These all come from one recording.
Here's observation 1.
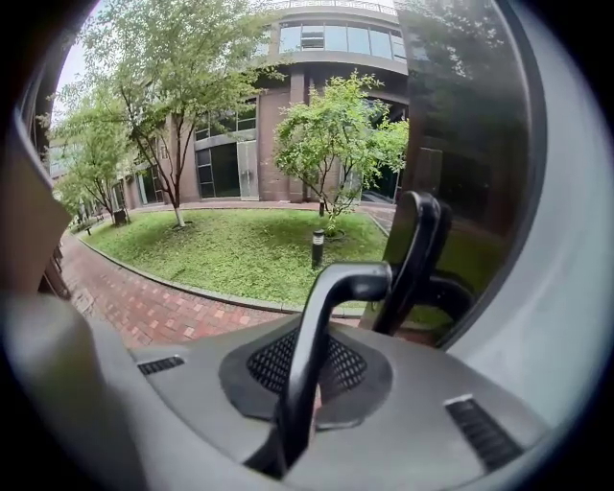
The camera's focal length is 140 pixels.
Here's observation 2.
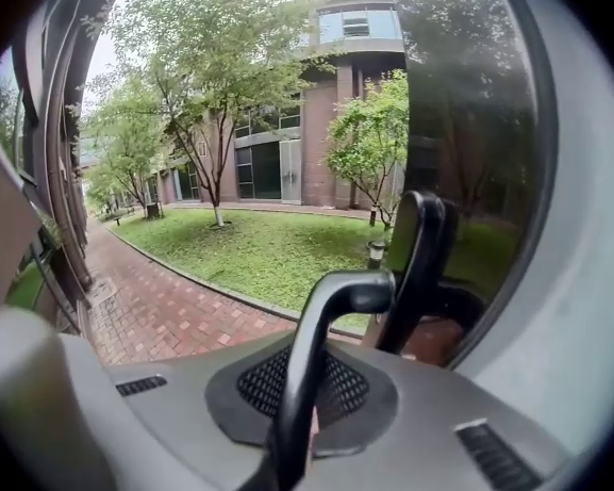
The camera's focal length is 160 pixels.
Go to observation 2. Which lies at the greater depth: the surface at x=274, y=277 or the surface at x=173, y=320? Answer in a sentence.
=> Seen from the camera, of the surface at x=274, y=277 and the surface at x=173, y=320 the further one is the surface at x=274, y=277.
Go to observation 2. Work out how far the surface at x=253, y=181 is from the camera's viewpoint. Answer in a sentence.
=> The estimated depth of the surface at x=253, y=181 from the camera is 6.97 meters.
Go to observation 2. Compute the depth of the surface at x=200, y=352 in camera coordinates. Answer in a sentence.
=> As far as I can tell, the surface at x=200, y=352 is 1.03 meters from the camera.
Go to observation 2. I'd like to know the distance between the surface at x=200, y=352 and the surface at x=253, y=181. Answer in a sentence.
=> The surface at x=200, y=352 and the surface at x=253, y=181 are 7.28 meters apart.
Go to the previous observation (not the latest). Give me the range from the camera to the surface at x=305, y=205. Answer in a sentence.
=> The surface at x=305, y=205 sits 5.40 meters from the camera.
